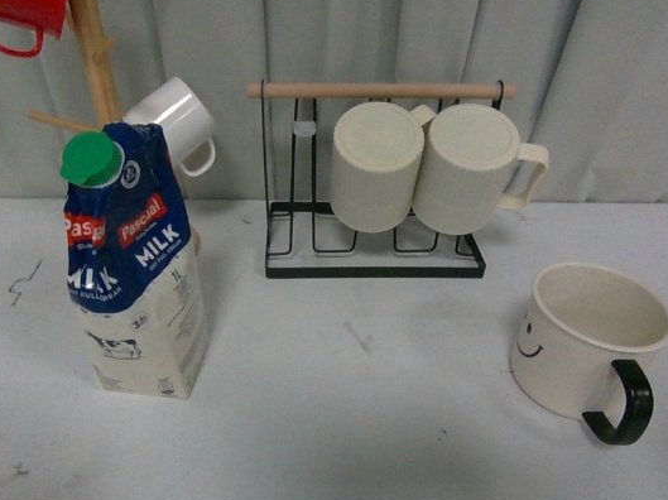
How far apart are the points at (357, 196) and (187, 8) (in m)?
0.237
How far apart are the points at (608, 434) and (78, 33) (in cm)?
50.1
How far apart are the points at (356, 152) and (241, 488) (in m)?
0.268
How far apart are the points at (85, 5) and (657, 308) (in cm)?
49.1
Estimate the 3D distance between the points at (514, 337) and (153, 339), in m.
0.285
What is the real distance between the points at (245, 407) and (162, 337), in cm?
8.7
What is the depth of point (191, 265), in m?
0.392
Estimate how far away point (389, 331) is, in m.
0.462
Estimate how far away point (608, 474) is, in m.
0.347
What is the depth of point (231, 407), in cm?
37.5
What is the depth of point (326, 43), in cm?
49.0
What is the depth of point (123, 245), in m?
0.329
